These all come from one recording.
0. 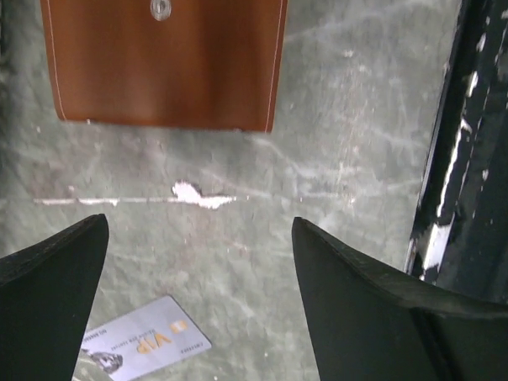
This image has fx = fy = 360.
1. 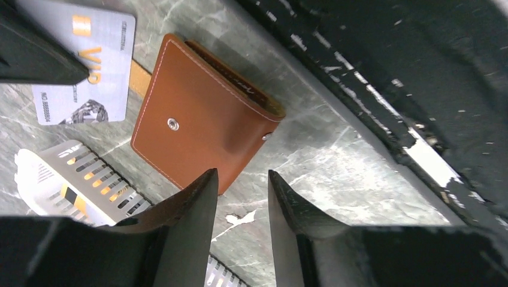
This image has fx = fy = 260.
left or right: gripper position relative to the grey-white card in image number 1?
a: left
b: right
b
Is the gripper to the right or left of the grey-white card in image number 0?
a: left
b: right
b
